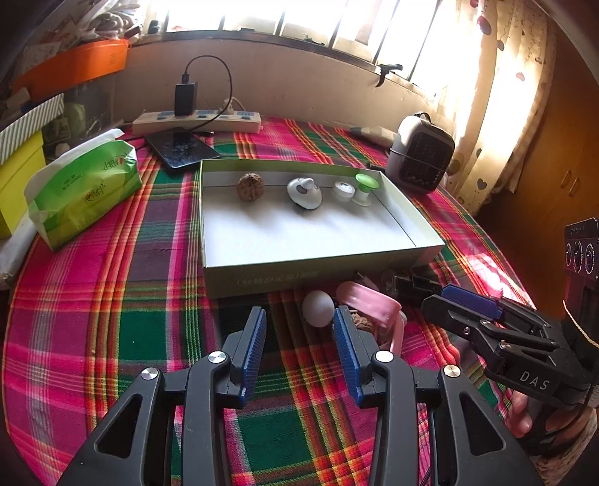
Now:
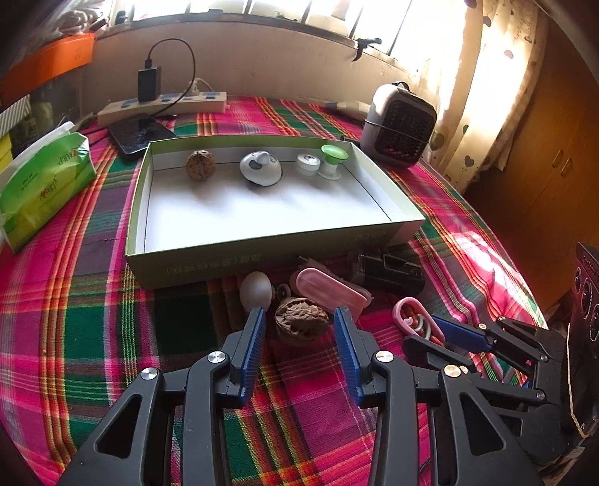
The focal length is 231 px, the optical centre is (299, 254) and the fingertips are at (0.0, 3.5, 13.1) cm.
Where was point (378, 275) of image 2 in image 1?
[408, 294]
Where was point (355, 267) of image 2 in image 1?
[389, 286]
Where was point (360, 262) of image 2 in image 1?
[394, 282]
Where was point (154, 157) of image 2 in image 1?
[204, 175]
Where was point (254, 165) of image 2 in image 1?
[300, 189]
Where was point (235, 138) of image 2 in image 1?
[278, 162]
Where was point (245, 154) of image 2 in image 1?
[291, 179]
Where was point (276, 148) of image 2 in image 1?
[316, 175]
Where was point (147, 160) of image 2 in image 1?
[201, 177]
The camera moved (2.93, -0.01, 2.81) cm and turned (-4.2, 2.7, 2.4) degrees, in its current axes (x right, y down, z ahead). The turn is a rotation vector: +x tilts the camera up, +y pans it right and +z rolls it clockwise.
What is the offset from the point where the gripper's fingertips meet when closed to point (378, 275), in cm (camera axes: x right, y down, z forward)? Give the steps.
Match in image 1: (408, 294)
Lens distortion: too large to triangulate
Depth ~ 15.8 cm
Right of the camera ~ 5.6 cm
Down from the camera ~ 1.5 cm
From the fingertips = (right, down, depth) - fingertips = (5.6, 1.5, 15.8) - (0.0, 3.5, 13.1) = (5.6, -2.0, 2.7) cm
Would the fingertips close on that exact spot? no
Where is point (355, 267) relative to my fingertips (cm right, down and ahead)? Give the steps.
Match in image 1: (389, 286)
Lens distortion: too large to triangulate
Depth ~ 16.0 cm
Right of the camera = (x - centre x) * depth / focal length = (355 - 299) * 16.0 / 231 = 3.9 cm
Down from the camera = (y - centre y) * depth / focal length = (267 - 254) * 16.0 / 231 = 0.9 cm
From the fingertips = (right, down, depth) - fingertips = (3.9, 0.9, 16.0) - (0.0, 3.5, 13.1) = (3.9, -2.6, 2.9) cm
Would the fingertips close on that exact spot? no
